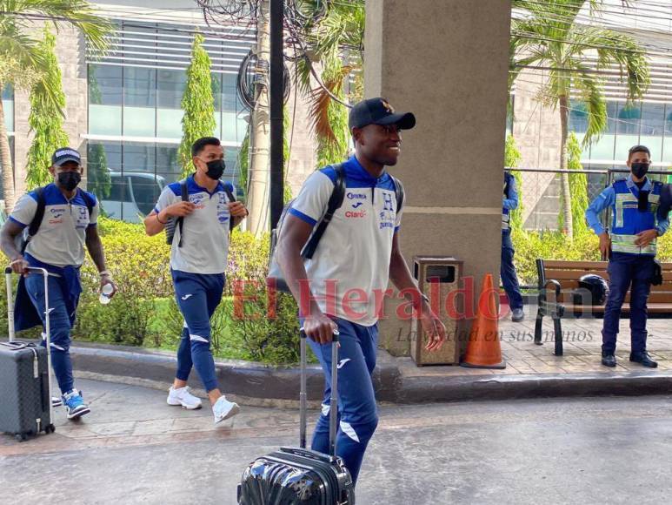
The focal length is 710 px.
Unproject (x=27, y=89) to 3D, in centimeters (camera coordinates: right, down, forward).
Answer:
(-913, -482, 2114)

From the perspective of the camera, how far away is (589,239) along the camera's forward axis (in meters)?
13.3

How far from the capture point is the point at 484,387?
6.07 m

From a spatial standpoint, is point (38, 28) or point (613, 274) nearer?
point (613, 274)

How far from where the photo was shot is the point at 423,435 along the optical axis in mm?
5094

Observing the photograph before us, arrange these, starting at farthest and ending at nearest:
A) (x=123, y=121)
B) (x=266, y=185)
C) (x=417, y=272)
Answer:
(x=123, y=121) > (x=266, y=185) > (x=417, y=272)

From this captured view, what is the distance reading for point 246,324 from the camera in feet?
21.0

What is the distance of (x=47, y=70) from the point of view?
20.5 m

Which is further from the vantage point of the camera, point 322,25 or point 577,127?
point 577,127

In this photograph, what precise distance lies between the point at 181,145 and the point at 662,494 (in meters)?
25.3

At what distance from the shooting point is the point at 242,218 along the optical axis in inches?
226

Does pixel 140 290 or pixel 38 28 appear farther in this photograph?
pixel 38 28

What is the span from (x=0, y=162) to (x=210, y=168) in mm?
18653

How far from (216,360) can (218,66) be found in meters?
24.6

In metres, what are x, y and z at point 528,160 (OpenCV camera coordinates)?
(7.98, -3.81, 29.69)

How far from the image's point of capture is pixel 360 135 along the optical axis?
3.38 meters

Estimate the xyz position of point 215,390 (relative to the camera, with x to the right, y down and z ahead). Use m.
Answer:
(-0.89, 1.02, 5.28)

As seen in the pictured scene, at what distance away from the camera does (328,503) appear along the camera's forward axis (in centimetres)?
282

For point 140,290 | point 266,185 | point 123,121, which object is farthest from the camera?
point 123,121

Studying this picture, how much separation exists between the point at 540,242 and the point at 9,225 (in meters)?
10.2

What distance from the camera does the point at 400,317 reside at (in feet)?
22.5

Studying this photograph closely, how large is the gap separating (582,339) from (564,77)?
11873 mm

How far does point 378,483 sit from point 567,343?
4344mm
